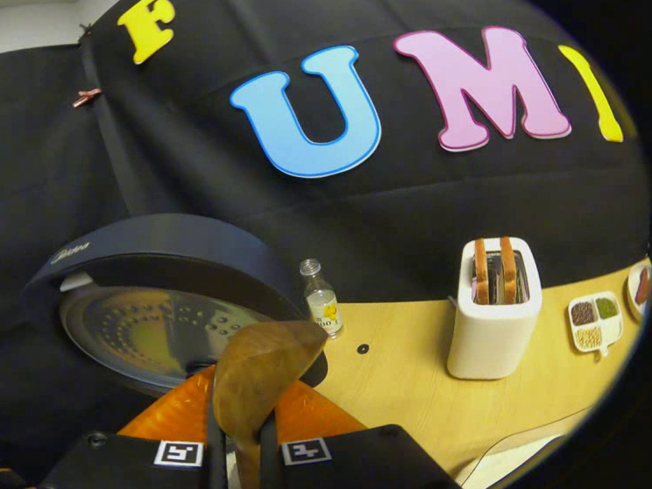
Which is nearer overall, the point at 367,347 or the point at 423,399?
the point at 423,399

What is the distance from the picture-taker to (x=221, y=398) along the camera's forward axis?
0.254 ft

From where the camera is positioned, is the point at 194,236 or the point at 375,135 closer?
the point at 194,236

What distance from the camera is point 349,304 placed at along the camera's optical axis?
2.271 ft

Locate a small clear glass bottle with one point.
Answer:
[322, 301]

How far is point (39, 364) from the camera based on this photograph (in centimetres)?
49.8

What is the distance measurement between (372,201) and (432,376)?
0.42 metres

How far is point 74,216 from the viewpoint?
0.52m

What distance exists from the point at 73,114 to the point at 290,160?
2.315 ft

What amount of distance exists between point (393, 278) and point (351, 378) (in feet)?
1.00

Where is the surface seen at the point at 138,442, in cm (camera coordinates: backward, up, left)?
(-5.0, -7.0, 4.8)

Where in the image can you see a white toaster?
(494, 308)

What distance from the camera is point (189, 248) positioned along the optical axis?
0.12m

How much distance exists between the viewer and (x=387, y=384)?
0.44 metres

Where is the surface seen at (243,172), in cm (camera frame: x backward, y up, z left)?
(-61.3, 19.3, 18.6)

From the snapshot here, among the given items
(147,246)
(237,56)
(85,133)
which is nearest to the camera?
(147,246)

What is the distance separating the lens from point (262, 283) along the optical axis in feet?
0.43

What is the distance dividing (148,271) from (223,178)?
1.851ft

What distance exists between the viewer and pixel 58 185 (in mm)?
476
